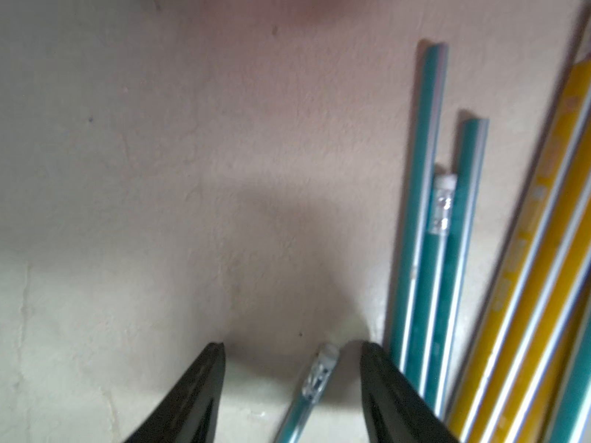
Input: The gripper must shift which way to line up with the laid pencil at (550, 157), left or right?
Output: right
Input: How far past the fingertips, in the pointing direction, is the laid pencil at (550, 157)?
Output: around 1.8 centimetres
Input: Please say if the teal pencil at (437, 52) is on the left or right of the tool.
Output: right
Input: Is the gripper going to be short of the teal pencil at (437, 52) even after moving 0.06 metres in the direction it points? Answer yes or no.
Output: no
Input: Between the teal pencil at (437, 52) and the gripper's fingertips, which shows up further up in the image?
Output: the teal pencil at (437, 52)
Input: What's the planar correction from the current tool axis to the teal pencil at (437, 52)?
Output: 4.6 centimetres to the right, 9.6 centimetres up
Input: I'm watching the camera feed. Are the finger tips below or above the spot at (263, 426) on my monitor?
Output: above
